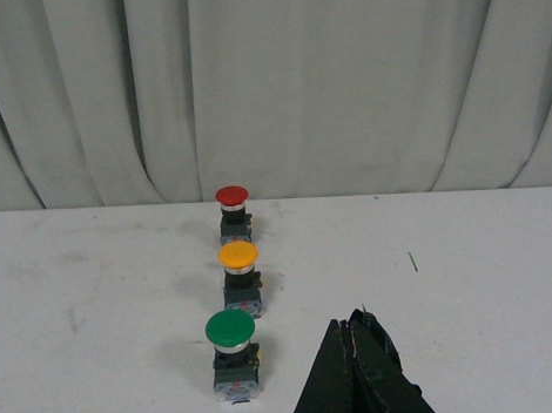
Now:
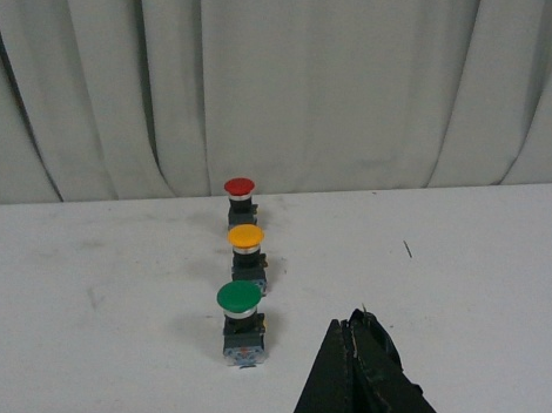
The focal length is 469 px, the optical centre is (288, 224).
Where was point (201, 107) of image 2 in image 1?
[190, 109]
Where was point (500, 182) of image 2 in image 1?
[510, 185]
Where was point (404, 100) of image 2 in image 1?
[409, 100]
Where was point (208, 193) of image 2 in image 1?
[199, 198]
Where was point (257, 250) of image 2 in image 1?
[251, 269]
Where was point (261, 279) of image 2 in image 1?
[256, 300]
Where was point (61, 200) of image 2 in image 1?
[43, 206]
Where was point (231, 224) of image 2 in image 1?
[224, 237]
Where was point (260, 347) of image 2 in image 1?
[254, 382]
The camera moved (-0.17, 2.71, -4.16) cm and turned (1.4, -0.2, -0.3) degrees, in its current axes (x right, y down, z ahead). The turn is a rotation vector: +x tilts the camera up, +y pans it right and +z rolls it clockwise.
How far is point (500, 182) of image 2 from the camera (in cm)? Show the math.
Same point in image 1: (510, 185)
Lens distortion: small
Without the rotation = (510, 185) rotated by (-1.4, 0.2, 0.3) degrees = (512, 198)
Disparity in y = 198 − 182 = 16 px
Pixels from centre = 198 − 224 = -26 px
Depth = (focal length × move down − pixels from centre × move ahead) / disparity = (469 × 2.71 − (-26) × (-4.16)) / 16 = (1270.99 − 108.16) / 16 = 1162.83 / 16 = 72.7 cm
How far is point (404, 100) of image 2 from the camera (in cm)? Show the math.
Same point in image 1: (409, 100)
Lens distortion: small
Without the rotation = (409, 100) rotated by (-1.4, 0.2, 0.3) degrees = (411, 113)
Disparity in y = 113 − 100 = 13 px
Pixels from centre = 113 − 224 = -111 px
Depth = (focal length × move down − pixels from centre × move ahead) / disparity = (469 × 2.71 − (-111) × (-4.16)) / 13 = (1270.99 − 461.76) / 13 = 809.23 / 13 = 62.2 cm
